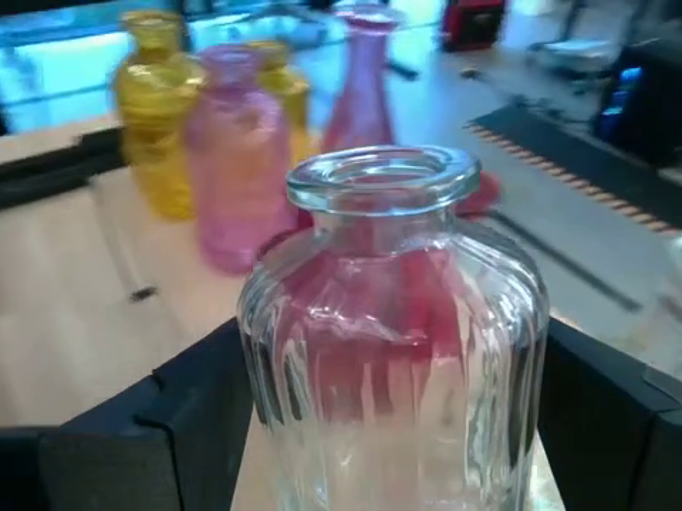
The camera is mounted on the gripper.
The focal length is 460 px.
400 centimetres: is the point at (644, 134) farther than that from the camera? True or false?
false
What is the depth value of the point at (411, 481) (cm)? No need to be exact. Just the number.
8
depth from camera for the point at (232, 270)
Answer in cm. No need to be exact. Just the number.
29
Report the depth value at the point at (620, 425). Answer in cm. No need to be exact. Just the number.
7
